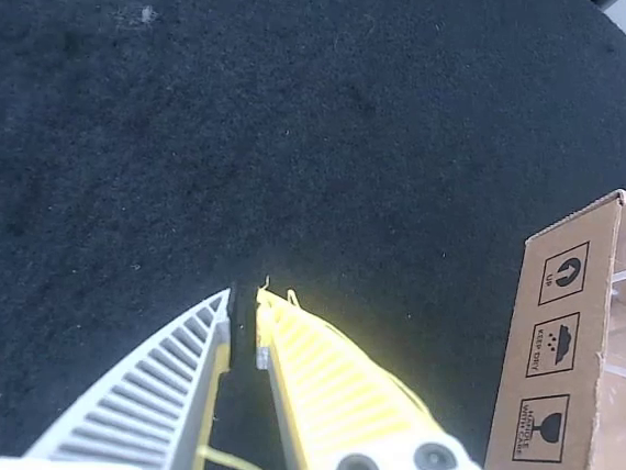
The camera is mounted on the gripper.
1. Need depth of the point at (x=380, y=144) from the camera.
The camera is separated from the point at (x=380, y=144) by 24.1 cm.
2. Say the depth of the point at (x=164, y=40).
Measured from the camera, the point at (x=164, y=40) is 22.1 cm away.
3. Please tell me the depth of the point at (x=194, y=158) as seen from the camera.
The z-distance from the camera to the point at (x=194, y=158) is 20.4 cm.
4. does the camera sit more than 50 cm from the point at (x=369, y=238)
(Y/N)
N
